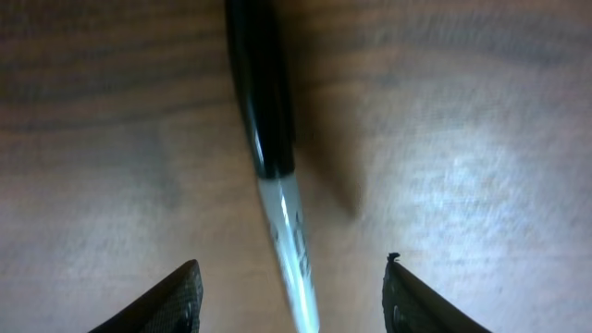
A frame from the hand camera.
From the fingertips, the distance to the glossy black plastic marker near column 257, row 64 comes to 6.5 centimeters.
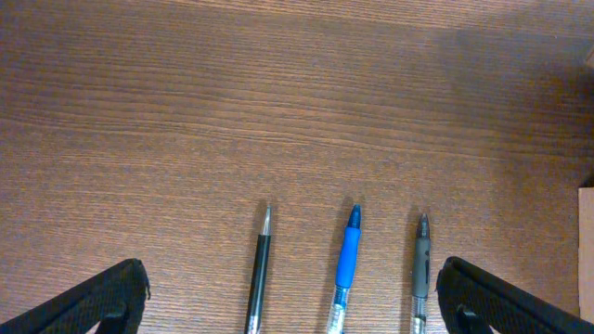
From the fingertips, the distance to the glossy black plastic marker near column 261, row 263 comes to 12.2 centimeters.
